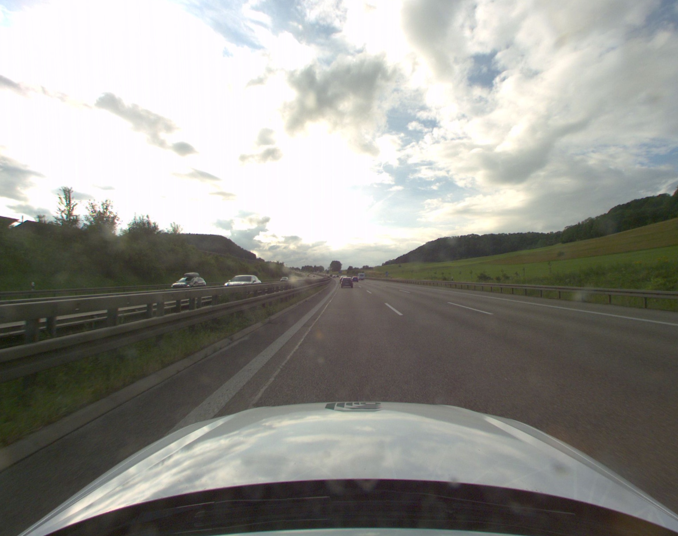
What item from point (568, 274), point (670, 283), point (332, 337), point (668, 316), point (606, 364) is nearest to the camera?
point (606, 364)

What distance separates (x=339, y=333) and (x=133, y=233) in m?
52.3

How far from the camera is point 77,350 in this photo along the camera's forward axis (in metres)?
4.23

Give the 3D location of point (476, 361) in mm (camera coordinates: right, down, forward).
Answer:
(2411, 1612, 5840)

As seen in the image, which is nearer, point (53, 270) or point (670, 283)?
point (670, 283)

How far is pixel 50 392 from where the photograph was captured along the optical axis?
13.4 feet

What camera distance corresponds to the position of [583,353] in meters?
6.19

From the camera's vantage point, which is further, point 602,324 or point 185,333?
point 602,324

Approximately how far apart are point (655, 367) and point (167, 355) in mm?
7979

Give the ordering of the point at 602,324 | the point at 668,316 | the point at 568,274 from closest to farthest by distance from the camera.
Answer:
1. the point at 602,324
2. the point at 668,316
3. the point at 568,274

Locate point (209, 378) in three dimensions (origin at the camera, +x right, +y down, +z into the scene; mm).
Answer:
(-1936, 1648, 5139)

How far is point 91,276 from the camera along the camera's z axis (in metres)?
36.2

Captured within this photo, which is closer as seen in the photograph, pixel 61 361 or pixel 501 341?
pixel 61 361

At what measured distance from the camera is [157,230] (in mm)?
55496

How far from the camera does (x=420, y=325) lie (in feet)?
33.1

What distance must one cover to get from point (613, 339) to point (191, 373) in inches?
345

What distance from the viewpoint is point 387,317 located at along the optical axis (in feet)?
40.3

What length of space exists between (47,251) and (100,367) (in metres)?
37.9

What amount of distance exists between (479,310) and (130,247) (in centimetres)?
4474

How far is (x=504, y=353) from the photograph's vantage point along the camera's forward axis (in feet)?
20.7

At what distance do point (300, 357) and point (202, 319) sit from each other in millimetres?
2651

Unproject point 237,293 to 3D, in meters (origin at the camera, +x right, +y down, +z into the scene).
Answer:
(-3.65, 0.93, 12.37)

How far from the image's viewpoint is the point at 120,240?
4128 centimetres
